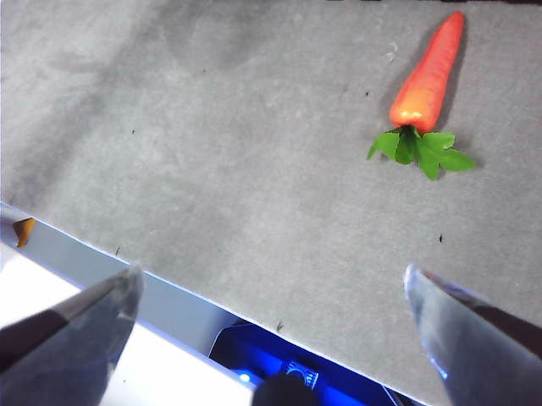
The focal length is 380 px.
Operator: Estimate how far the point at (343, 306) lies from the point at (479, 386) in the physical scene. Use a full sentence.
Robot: The real-world distance between the point at (479, 386) and the point at (343, 306) is approximately 24.7 centimeters.
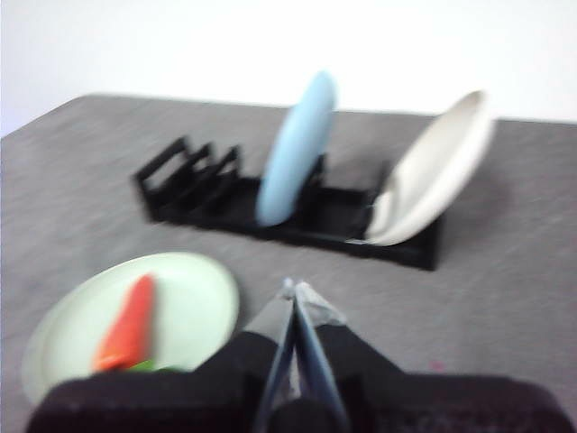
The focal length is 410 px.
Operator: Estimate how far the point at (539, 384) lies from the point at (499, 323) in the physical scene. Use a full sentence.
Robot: The real-world distance between the point at (499, 323) and the point at (539, 384) is approximately 6.5 centimeters.
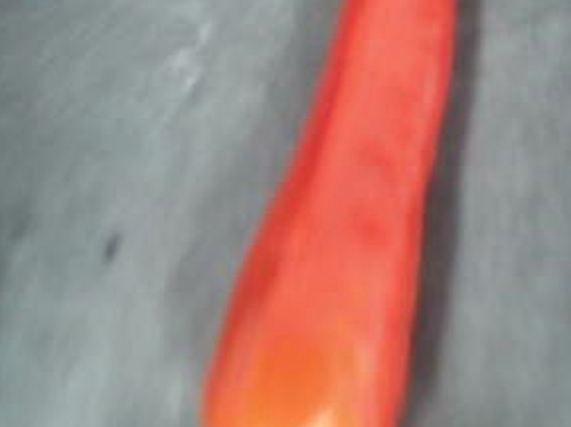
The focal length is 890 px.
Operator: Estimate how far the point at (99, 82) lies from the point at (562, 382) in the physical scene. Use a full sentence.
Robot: The real-world distance between the point at (562, 382) and the point at (99, 82) is approximately 13.3 centimeters.
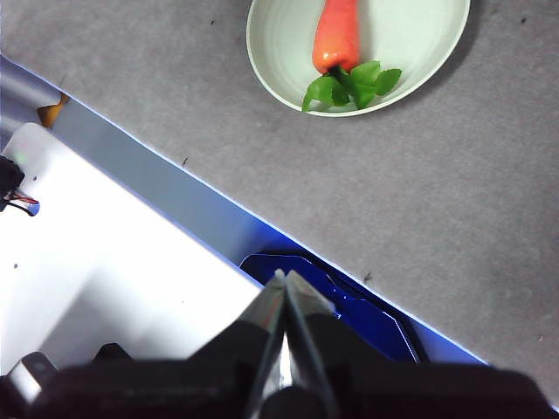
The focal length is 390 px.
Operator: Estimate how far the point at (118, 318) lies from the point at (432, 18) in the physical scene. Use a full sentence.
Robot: The real-world distance between the point at (432, 18) and the point at (118, 318) is approximately 41.1 centimeters.
